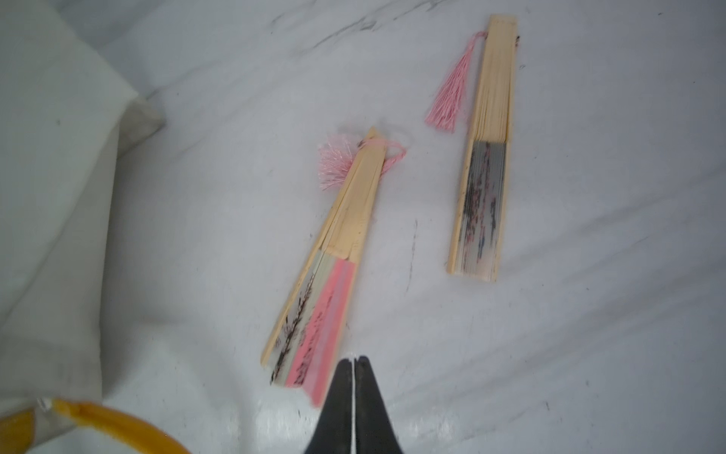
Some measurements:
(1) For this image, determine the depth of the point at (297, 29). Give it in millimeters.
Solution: 244 mm
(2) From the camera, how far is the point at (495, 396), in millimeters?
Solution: 197 mm
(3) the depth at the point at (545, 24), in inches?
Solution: 8.7 in
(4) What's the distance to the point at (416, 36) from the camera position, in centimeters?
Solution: 23.0 cm
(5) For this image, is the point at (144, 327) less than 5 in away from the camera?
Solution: no
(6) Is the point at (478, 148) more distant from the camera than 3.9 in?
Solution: yes
